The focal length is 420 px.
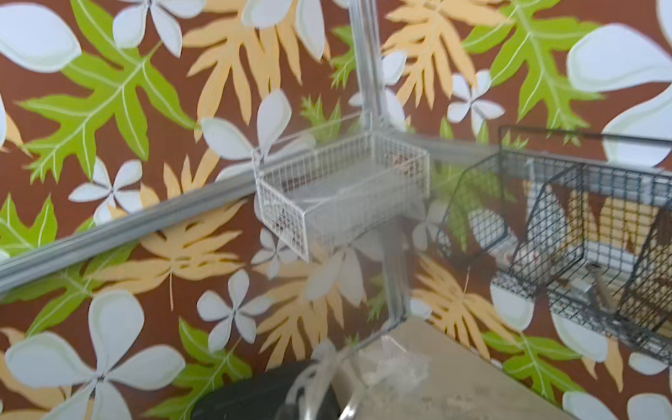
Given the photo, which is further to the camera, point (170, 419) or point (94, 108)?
point (170, 419)

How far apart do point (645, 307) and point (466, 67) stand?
0.376m

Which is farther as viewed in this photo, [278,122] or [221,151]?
[278,122]

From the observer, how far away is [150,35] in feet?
1.864

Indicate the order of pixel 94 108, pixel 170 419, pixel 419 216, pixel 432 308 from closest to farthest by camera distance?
pixel 94 108 < pixel 170 419 < pixel 419 216 < pixel 432 308

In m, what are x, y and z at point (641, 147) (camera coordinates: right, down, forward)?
(0.341, -0.067, 0.498)

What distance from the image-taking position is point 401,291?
38.59 inches

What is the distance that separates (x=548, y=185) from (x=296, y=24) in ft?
1.501

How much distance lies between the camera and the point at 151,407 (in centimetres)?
70.8

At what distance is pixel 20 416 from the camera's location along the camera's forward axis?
585 mm

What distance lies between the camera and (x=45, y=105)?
51.2 centimetres

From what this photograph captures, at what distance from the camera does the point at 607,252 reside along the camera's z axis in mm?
577

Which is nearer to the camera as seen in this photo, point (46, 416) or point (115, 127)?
point (115, 127)

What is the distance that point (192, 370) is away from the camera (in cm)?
73.9

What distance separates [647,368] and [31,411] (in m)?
0.861

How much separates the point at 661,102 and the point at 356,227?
39.1 cm

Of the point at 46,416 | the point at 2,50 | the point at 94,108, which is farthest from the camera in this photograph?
the point at 46,416

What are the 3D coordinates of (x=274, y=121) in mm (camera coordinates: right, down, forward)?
(-110, -145, 720)

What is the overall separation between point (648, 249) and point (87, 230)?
2.362ft

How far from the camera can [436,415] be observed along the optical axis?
740 mm

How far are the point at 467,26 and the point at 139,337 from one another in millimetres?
679

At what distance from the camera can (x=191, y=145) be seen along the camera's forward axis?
64.1 centimetres

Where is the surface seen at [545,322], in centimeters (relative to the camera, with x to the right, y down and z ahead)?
(32.9, 16.5, 70.6)
